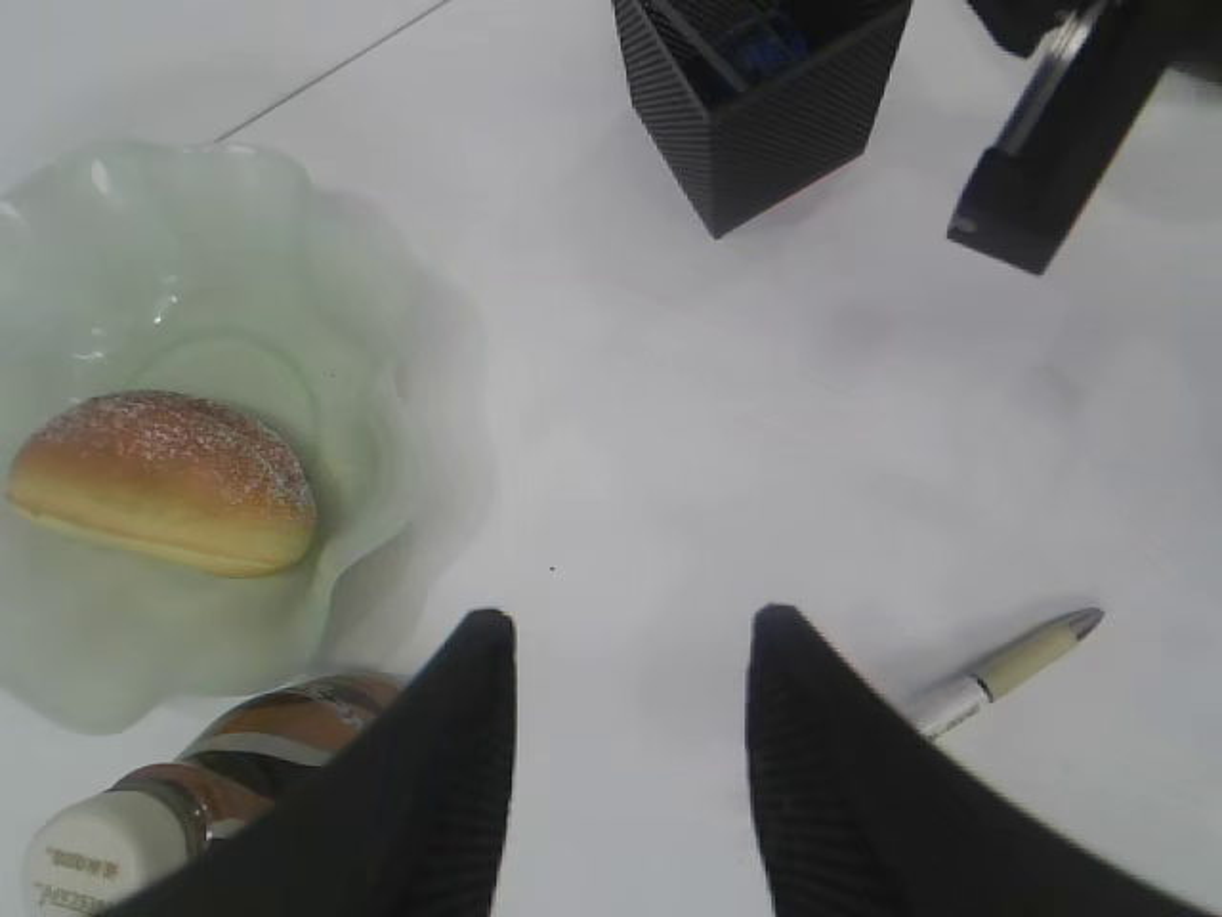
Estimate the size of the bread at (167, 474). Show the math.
Physical size ≈ 10.4 cm
Endpoints: (31, 438), (316, 515)
Apparent size = sqrt((316 - 31)^2 + (515 - 438)^2) = 295 px
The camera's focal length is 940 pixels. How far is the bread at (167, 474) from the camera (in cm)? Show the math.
Distance from the camera = focal length * physical size / apparent size = 940 * 10.4 / 295 = 33.1 cm
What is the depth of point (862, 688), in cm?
9.7
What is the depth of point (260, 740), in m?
0.274
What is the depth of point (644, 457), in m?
0.376
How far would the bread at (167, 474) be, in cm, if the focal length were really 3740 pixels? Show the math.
Distance from the camera = focal length * physical size / apparent size = 3740 * 10.4 / 295 = 131.9 cm
